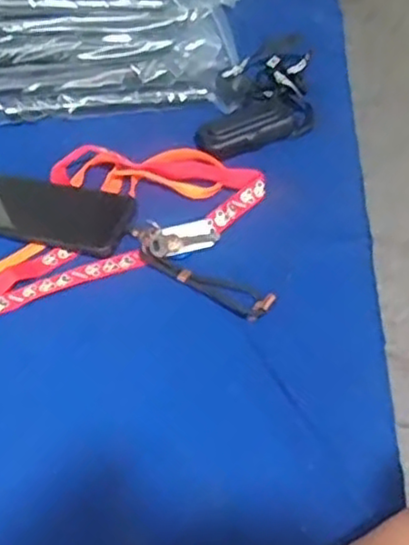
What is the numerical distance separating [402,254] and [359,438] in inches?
46.26

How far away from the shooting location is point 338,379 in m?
0.566

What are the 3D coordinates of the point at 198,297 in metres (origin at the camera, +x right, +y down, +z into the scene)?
(-0.005, 0.022, 0.620)

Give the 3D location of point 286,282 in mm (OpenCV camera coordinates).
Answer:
(76, 9, 635)

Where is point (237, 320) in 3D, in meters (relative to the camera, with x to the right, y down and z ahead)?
(0.029, 0.042, 0.603)

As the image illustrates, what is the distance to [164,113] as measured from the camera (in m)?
0.812

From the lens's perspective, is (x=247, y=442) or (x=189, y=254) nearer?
(x=247, y=442)

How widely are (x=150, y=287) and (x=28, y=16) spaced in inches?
13.86

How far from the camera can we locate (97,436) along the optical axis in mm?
531

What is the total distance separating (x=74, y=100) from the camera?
0.801 m

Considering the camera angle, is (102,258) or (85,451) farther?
(102,258)

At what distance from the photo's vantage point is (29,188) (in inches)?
28.54

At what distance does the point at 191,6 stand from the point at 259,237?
28.2 centimetres

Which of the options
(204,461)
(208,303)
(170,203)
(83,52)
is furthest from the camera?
(83,52)

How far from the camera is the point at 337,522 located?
0.480m

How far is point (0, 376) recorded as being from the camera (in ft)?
1.876

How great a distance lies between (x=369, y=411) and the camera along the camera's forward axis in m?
0.547

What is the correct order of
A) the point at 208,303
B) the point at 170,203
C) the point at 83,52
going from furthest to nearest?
the point at 83,52, the point at 170,203, the point at 208,303

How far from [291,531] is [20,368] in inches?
10.07

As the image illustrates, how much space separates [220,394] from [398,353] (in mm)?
1004

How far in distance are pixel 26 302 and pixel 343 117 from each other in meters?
0.415

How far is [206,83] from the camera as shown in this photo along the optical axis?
0.820 m
